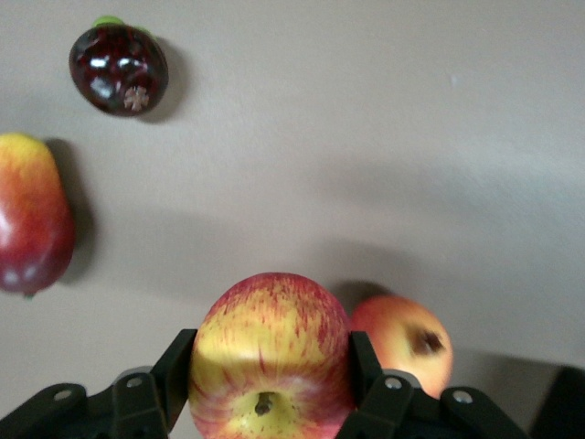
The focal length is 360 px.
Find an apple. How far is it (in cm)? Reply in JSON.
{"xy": [269, 374], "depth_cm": 11.8}
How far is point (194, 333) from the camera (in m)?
0.150
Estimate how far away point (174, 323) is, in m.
0.310
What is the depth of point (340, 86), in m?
0.264
